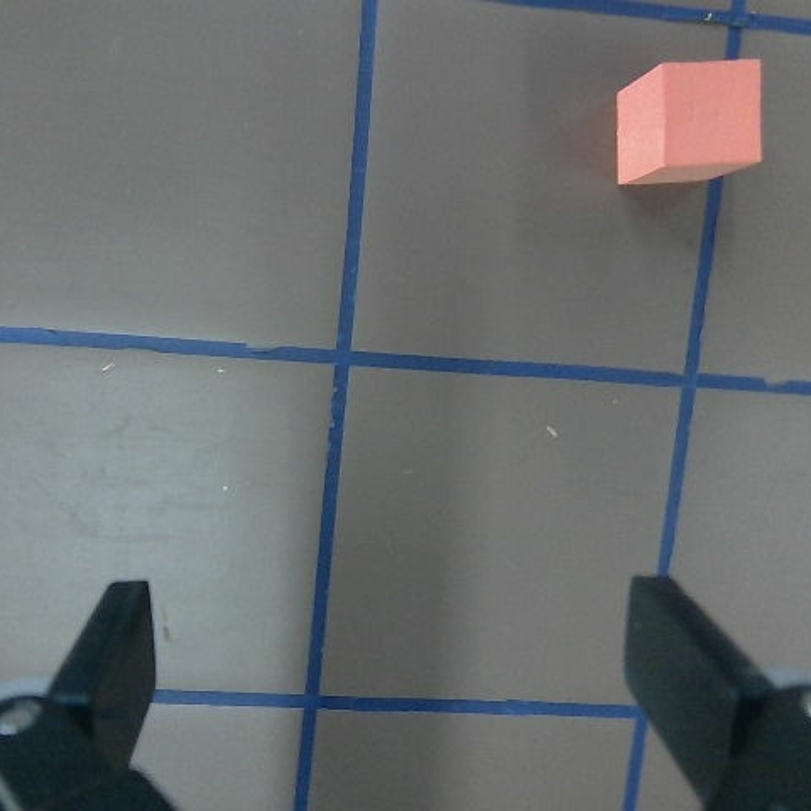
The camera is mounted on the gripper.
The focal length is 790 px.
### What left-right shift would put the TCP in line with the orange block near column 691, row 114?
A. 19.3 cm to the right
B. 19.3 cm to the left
A.

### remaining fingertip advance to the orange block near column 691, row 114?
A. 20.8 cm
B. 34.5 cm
B.

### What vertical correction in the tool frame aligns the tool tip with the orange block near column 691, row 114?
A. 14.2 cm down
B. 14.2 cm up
B.

